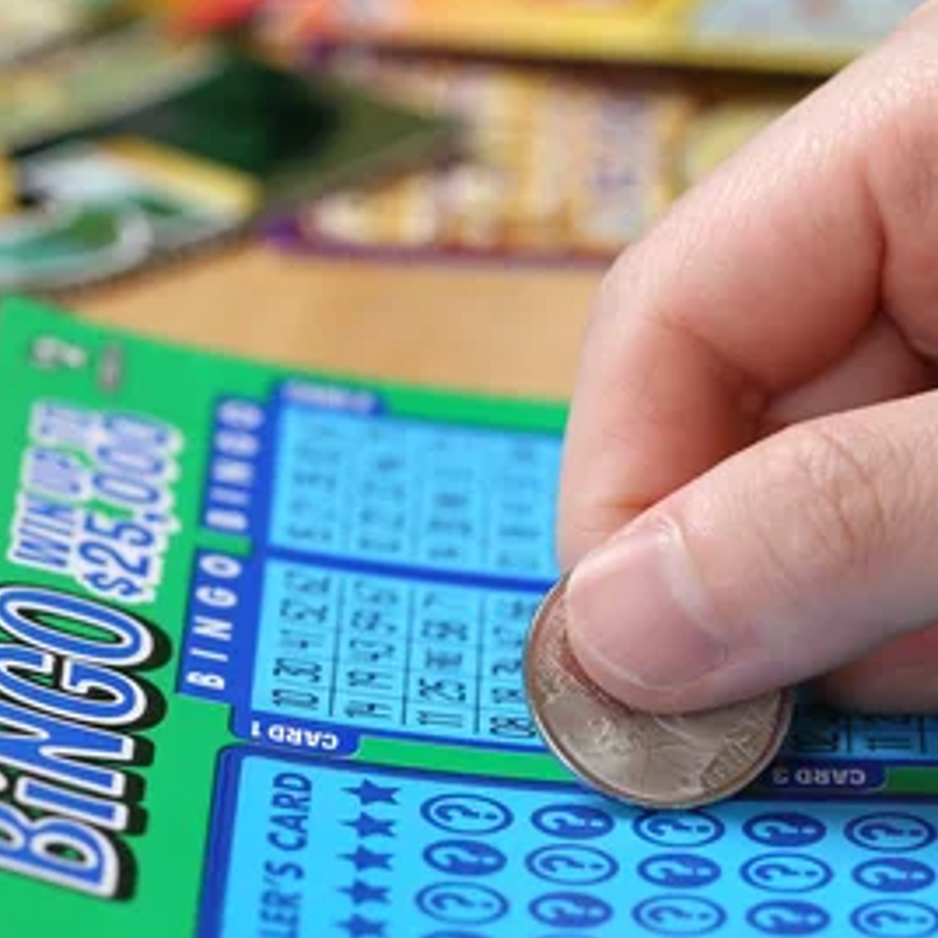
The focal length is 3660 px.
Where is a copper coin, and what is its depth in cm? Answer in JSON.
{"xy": [638, 733], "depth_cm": 33.9}
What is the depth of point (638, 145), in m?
0.47
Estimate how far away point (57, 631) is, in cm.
34.8
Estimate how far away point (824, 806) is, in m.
0.34
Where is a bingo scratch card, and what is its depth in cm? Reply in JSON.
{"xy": [411, 806], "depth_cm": 33.7}
